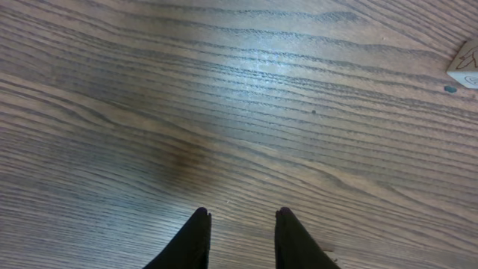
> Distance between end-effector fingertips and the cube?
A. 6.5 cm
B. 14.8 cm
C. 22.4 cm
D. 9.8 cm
C
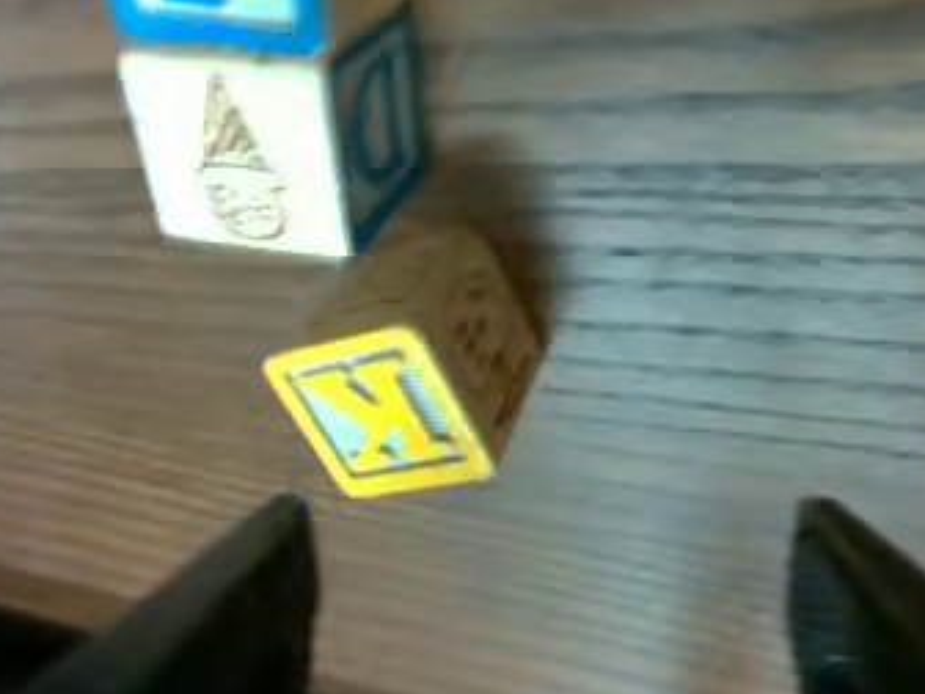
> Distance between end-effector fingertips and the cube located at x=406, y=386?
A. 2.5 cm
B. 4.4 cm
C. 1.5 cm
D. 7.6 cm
B
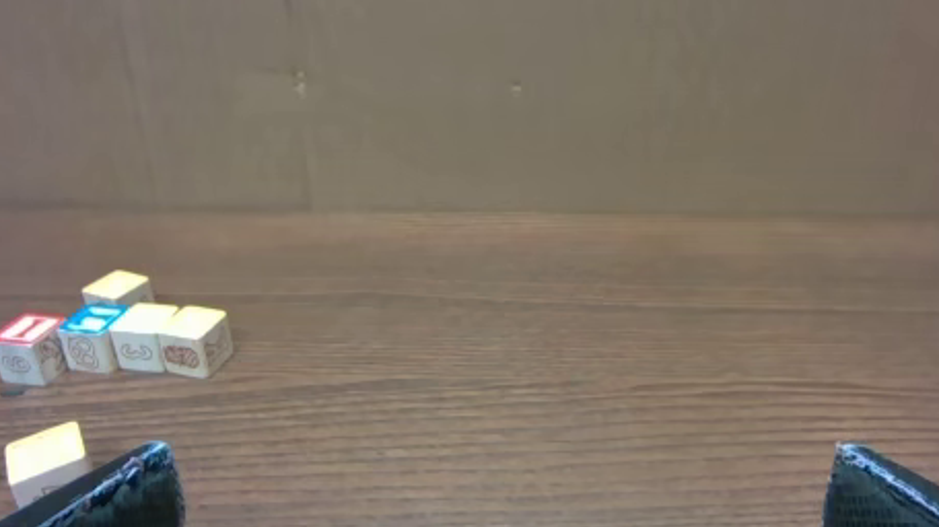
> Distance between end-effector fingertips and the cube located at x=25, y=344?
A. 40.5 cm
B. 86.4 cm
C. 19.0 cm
A
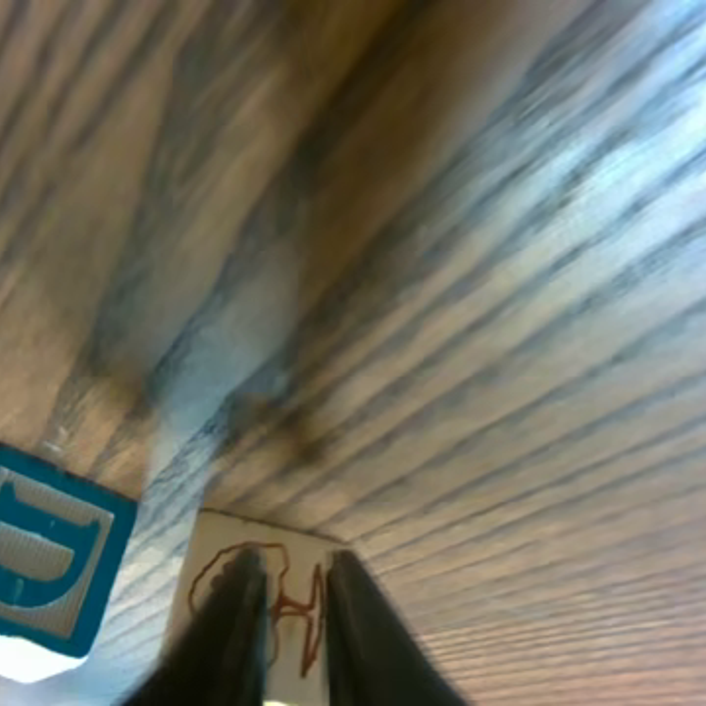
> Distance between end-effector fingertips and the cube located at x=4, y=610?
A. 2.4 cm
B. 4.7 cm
B
